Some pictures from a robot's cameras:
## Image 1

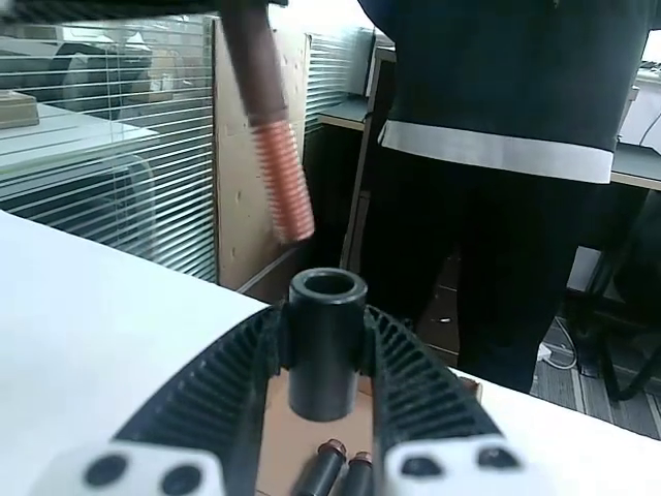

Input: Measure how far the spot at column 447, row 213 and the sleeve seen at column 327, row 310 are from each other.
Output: It's about 27.8 in.
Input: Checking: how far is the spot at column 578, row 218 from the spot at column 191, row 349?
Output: Roughly 23.9 in.
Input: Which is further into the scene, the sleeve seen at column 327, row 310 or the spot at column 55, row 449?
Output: I'd go with the spot at column 55, row 449.
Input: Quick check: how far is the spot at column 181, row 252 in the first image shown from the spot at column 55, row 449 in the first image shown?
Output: Roughly 33.1 in in a straight line.
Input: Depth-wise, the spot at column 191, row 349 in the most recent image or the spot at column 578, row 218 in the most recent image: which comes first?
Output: The spot at column 191, row 349 in the most recent image is the nearer one.
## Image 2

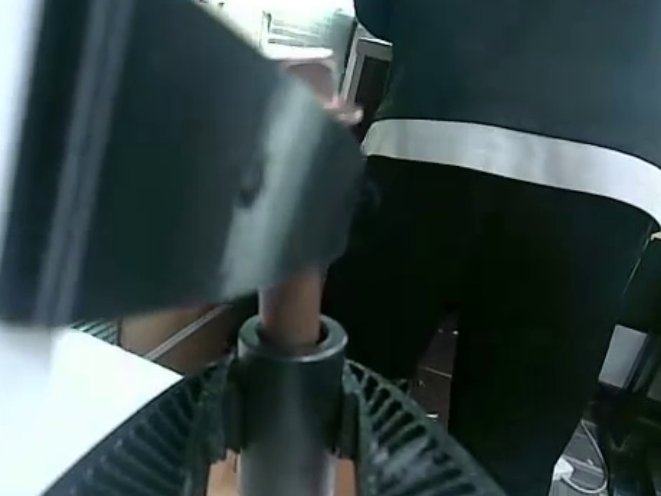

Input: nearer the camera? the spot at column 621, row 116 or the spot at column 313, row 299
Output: The spot at column 313, row 299, by the look of it.
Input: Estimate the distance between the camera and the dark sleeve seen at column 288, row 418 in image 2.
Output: Estimated at 5.2 in.
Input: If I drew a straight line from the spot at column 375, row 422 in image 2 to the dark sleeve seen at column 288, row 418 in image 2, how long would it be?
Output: That's roughly 0.9 in.
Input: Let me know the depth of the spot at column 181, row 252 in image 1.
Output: Roughly 44.0 in.
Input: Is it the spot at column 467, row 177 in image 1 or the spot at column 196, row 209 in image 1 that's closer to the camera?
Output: The spot at column 467, row 177 in image 1.
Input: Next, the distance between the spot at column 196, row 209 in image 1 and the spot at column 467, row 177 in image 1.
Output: About 26.0 in.
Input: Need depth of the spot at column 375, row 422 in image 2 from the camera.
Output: The spot at column 375, row 422 in image 2 sits about 4.6 in away.
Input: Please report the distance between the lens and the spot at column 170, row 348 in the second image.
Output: Estimated at 53.8 in.
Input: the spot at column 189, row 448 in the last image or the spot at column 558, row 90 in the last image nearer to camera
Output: The spot at column 189, row 448 in the last image, it seems.
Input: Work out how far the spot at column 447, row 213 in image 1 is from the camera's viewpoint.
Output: Estimated at 31.7 in.
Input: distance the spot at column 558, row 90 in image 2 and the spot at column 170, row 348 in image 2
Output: Roughly 38.2 in.
